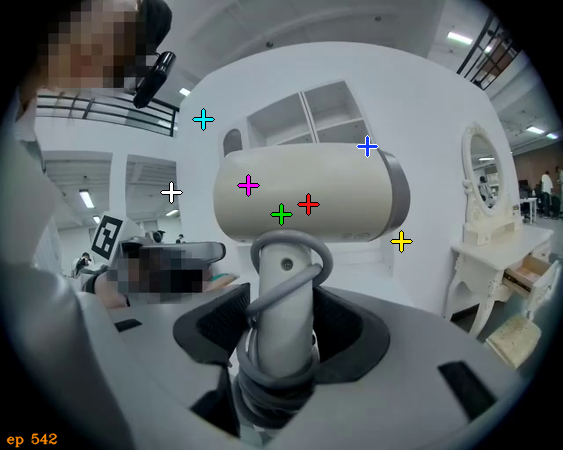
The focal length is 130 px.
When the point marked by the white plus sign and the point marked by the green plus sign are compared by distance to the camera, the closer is the point marked by the green plus sign.
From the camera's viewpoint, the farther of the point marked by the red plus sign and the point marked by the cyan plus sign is the point marked by the cyan plus sign.
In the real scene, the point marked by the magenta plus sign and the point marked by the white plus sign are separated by 4167 mm, point to point.
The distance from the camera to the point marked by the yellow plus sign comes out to 516 mm.
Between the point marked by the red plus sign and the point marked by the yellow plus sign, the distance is 741 mm.
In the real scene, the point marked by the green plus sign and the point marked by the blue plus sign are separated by 62 mm, point to point.
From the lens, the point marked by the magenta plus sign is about 62 mm away.
